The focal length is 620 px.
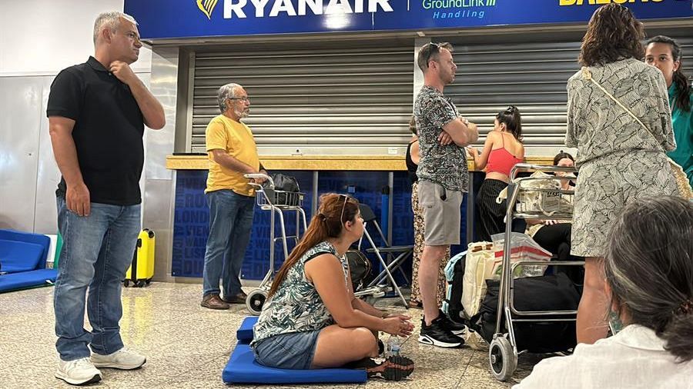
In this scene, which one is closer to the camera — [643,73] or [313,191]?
[643,73]

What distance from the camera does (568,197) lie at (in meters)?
3.36

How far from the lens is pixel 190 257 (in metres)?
6.11

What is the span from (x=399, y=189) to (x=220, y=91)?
5.93 ft

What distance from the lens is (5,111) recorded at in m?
7.79

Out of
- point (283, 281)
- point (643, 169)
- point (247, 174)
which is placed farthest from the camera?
point (247, 174)

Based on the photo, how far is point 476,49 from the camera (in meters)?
6.14

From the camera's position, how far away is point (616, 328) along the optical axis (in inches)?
84.7

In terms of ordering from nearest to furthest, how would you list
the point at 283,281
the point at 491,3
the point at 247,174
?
the point at 283,281 < the point at 247,174 < the point at 491,3

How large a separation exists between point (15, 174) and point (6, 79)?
4.02ft

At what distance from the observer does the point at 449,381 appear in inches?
106

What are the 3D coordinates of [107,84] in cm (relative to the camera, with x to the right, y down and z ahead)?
(-105, -48, 271)

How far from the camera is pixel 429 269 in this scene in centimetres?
339

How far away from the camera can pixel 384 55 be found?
6.42 meters

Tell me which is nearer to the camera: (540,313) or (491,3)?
(540,313)

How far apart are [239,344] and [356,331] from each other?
79 centimetres

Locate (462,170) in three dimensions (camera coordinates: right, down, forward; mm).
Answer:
(661, -138, 3514)

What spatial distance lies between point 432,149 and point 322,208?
3.16 ft

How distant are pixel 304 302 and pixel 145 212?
13.5ft

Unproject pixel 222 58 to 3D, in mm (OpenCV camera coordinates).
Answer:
(-1361, -1487, 6742)

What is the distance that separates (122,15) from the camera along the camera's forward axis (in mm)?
2748

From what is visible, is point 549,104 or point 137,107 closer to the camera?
point 137,107

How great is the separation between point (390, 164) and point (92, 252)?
3169mm
